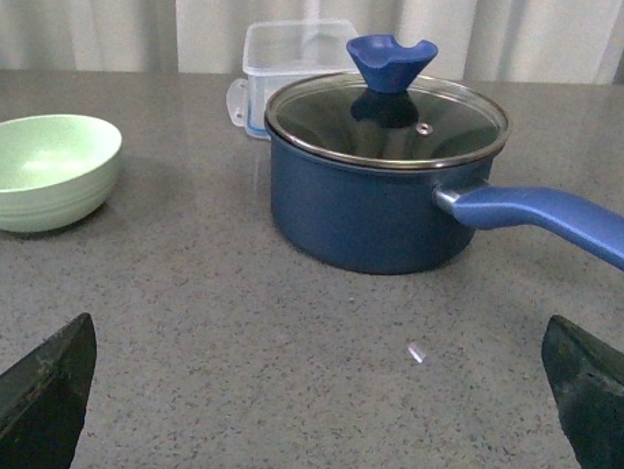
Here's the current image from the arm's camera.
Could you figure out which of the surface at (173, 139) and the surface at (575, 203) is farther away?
The surface at (173, 139).

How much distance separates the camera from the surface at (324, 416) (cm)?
28.1cm.

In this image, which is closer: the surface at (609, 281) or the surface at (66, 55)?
The surface at (609, 281).

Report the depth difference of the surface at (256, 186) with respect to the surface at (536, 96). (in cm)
-21.6cm.

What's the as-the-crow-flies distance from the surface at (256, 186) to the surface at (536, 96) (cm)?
41.5cm.

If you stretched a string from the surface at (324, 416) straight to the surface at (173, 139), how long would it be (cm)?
36.5cm.

